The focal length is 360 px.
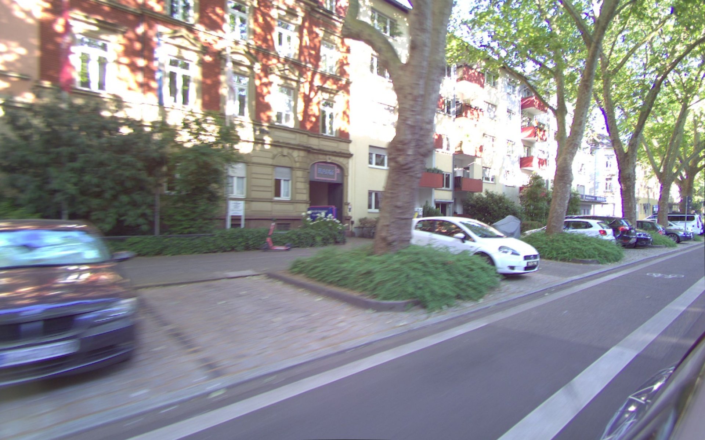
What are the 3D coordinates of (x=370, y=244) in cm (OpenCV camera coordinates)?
(55, 68, 888)

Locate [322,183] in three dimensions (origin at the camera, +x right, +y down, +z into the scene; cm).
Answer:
(-159, -197, 2315)

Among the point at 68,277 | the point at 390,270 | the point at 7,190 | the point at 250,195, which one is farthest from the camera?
the point at 250,195

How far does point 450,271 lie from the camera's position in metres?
7.00

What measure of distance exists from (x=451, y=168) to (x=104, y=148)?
23297mm

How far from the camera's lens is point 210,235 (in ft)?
41.9

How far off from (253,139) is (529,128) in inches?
1136

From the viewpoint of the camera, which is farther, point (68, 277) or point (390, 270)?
point (390, 270)

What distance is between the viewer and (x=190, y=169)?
496 inches

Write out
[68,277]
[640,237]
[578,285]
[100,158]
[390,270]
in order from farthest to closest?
[640,237] → [100,158] → [578,285] → [390,270] → [68,277]

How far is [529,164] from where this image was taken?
35.2 m

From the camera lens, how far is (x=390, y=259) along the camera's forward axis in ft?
22.8

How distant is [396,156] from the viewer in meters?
7.44

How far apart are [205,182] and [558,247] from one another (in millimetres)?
12960

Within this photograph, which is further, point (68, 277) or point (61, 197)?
point (61, 197)

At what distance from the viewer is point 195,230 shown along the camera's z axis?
12.6 meters

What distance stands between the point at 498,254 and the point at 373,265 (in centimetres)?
379

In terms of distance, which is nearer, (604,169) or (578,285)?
(578,285)

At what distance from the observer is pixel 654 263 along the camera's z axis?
40.3 ft

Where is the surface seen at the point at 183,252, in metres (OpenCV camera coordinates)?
(-5.41, 1.17, 11.99)

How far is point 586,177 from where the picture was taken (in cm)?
4770

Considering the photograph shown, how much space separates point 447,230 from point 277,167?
35.3 ft

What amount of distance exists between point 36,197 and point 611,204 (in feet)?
230
